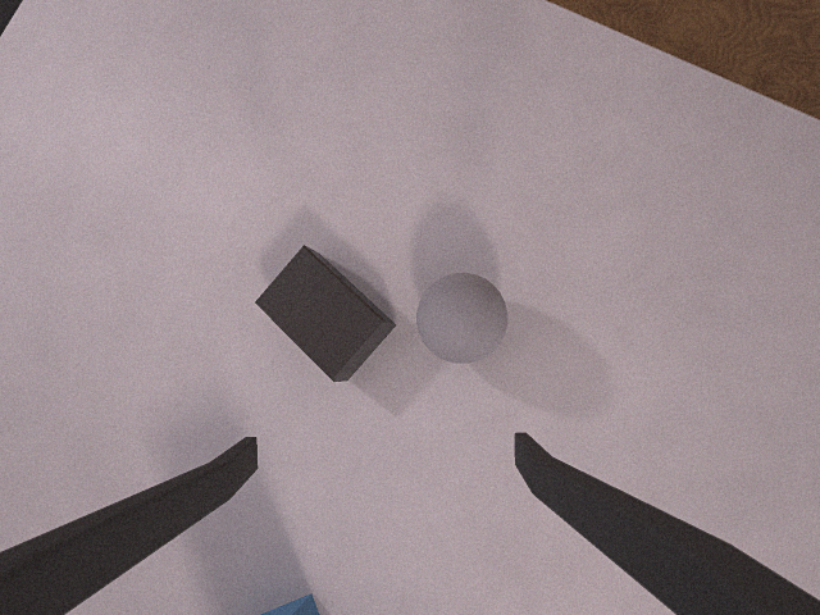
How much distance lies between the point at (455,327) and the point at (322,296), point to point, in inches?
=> 2.9 inches
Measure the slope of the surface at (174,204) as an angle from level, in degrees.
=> 0°
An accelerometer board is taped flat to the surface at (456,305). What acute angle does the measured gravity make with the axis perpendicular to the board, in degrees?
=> 10°
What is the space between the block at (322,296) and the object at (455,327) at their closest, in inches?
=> 0.6 inches
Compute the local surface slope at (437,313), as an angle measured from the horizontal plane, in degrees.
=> 24°
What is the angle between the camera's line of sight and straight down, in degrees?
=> 14°
